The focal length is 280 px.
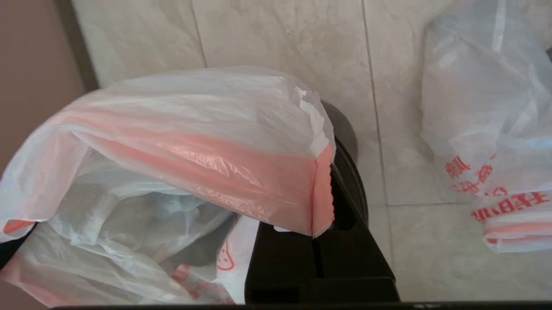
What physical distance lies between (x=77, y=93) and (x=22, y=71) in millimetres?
98

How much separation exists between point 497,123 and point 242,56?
39.6cm

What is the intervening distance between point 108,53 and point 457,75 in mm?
658

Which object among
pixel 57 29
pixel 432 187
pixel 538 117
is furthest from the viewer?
pixel 57 29

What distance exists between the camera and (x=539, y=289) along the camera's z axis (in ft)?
1.464

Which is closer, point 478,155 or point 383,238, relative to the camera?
point 478,155

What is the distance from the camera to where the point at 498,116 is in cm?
30.3

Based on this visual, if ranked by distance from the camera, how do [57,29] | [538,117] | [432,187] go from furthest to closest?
1. [57,29]
2. [432,187]
3. [538,117]

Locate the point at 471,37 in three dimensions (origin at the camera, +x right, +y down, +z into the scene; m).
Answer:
(0.248, -0.150, 0.347)

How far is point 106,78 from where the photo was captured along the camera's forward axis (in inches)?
24.71

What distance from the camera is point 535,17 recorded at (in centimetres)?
35.2

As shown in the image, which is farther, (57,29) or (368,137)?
(57,29)

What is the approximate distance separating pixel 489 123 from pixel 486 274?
12.36 inches

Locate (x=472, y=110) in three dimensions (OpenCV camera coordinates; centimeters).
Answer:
(22.8, -5.3, 32.0)

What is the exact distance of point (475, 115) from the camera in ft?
1.035

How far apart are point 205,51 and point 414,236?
51.4 cm

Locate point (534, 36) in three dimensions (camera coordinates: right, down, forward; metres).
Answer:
(0.315, -0.145, 0.334)

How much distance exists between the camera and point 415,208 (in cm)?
47.7

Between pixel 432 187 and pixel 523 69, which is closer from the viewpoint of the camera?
pixel 523 69

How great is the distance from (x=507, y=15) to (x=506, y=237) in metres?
0.264

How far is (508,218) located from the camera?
0.991ft

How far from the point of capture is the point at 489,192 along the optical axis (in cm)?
31.5

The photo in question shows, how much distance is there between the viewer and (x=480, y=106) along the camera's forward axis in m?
0.316
